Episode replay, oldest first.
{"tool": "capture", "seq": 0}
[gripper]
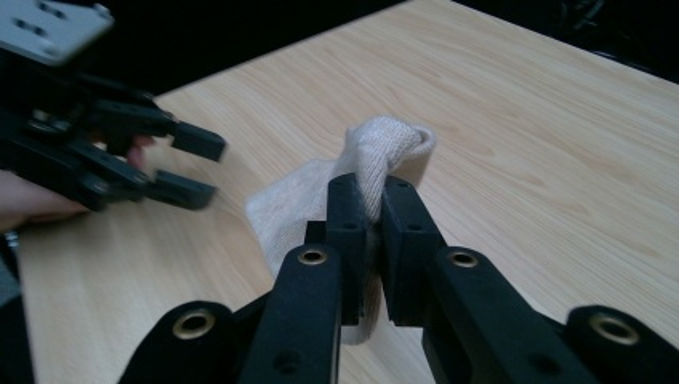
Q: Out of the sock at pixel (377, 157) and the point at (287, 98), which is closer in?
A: the sock at pixel (377, 157)
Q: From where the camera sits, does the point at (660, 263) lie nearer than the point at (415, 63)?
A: yep
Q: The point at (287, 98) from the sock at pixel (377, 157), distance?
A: approx. 29.9 centimetres
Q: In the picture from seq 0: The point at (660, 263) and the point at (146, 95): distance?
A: approx. 38.7 centimetres
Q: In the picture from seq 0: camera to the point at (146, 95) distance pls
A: approx. 26.4 centimetres
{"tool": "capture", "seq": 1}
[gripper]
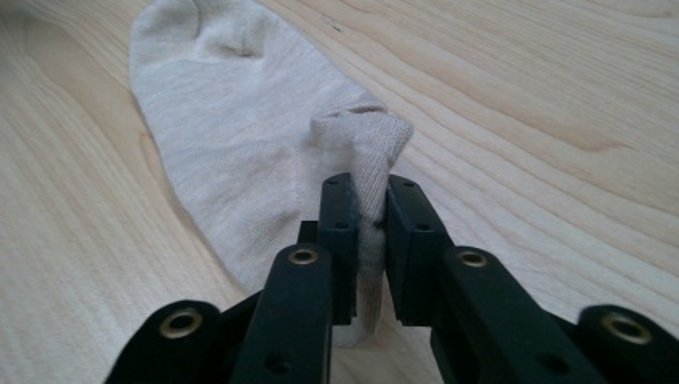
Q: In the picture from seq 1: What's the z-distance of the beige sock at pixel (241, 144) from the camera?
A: approx. 12.8 centimetres
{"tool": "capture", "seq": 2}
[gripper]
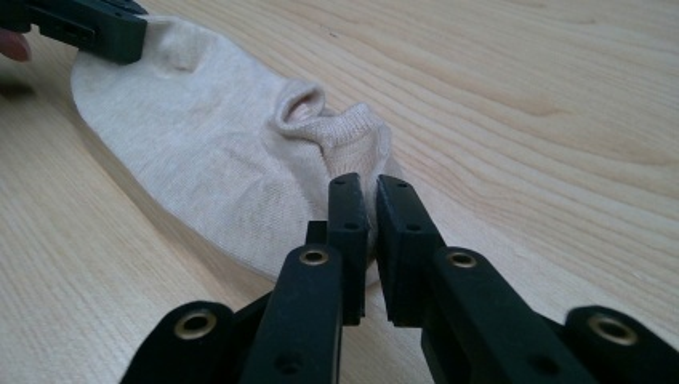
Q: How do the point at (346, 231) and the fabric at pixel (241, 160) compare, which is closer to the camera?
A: the point at (346, 231)
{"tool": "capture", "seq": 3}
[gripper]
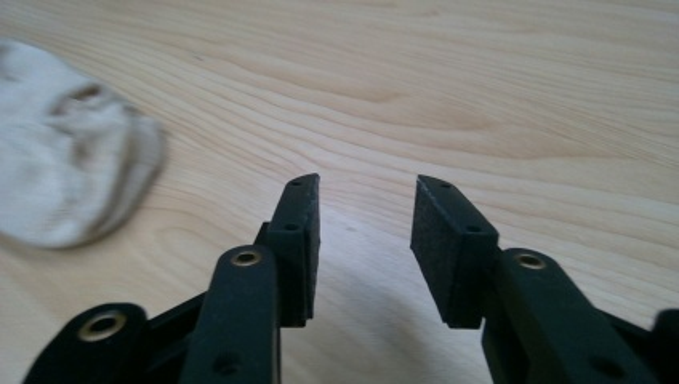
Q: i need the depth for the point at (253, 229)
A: approx. 14.5 centimetres
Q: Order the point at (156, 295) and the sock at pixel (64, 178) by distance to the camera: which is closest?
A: the point at (156, 295)
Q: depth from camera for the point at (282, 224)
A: approx. 7.6 centimetres
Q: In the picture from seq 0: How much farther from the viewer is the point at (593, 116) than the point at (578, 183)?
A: approx. 5.4 centimetres
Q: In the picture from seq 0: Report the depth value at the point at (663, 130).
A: approx. 32.1 centimetres
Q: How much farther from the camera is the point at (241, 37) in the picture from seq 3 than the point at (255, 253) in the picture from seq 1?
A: 14.1 centimetres
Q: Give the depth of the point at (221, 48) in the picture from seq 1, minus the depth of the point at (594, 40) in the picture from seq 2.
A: -4.2 centimetres
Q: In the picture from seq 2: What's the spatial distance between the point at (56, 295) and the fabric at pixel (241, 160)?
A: approx. 8.4 centimetres
